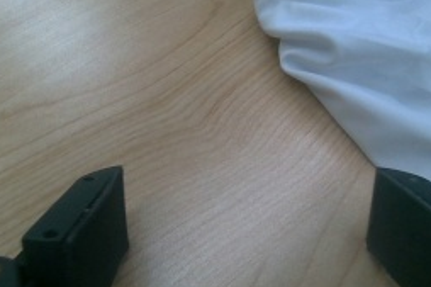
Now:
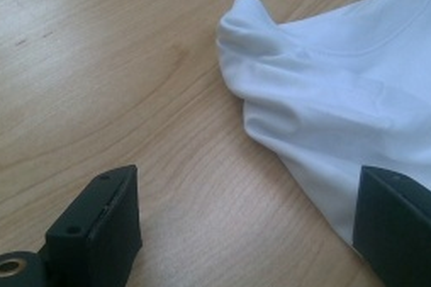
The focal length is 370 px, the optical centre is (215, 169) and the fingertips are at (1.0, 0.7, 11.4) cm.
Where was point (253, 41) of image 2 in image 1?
out of view
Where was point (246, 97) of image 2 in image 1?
[282, 35]
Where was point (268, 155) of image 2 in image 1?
[305, 92]
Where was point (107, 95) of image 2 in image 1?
[147, 41]
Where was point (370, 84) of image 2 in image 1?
[409, 17]
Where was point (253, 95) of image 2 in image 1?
[289, 31]
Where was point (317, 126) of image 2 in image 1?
[355, 54]
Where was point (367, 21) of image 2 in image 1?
out of view
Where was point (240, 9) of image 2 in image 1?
out of view
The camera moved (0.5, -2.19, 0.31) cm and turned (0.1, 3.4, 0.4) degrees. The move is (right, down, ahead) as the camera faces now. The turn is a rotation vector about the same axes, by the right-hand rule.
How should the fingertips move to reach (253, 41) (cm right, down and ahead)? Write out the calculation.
Match in image 1: out of view, so can't triangulate
Estimated depth ≈ 12.4 cm
Right of the camera = (x - centre x) × depth / focal length = (253 - 215) × 12.4 / 370 = 1.3 cm
Down from the camera = (y - centre y) × depth / focal length = (41 - 169) × 12.4 / 370 = -4.3 cm
From the fingertips = (right, down, depth) - fingertips = (1.3, -4.3, 12.4) - (1.0, 0.7, 11.4) = (0.3, -5.0, 1.0) cm
Between the fingers? no
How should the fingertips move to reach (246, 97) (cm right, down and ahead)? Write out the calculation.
Match in image 1: (282, 35)
Lens distortion: small
Corrected for the turn = (282, 35) rotated by (-0.1, -3.4, -0.4) degrees = (259, 37)
Disparity in y = 37 - 97 = -60 px
Pixels from centre = 37 - 169 = -132 px
Depth = (focal length × move down - pixels from centre × move ahead) / disparity = (370 × (-2.19) - (-132) × 0.31) / (-60) = (-810.3 - (-40.92)) / (-60) = -769.38 / (-60) = 12.8 cm
Right of the camera = (x - centre x) × depth / focal length = (246 - 215) × 12.8 / 370 = 1.1 cm
Down from the camera = (y - centre y) × depth / focal length = (97 - 169) × 12.8 / 370 = -2.5 cm
From the fingertips = (right, down, depth) - fingertips = (1.1, -2.5, 12.8) - (1.0, 0.7, 11.4) = (0.1, -3.2, 1.4) cm
Between the fingers? no
